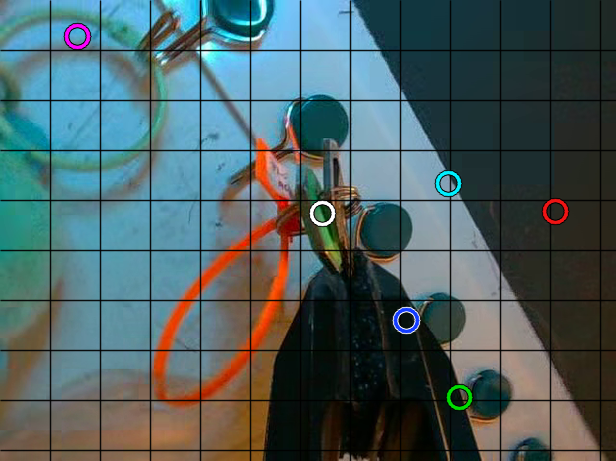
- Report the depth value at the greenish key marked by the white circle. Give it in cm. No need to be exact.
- 10 centimetres
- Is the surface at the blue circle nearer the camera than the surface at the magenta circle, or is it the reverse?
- The surface at the blue circle
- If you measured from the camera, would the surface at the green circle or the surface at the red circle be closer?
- The surface at the green circle
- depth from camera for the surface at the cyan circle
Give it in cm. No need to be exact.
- 17 centimetres
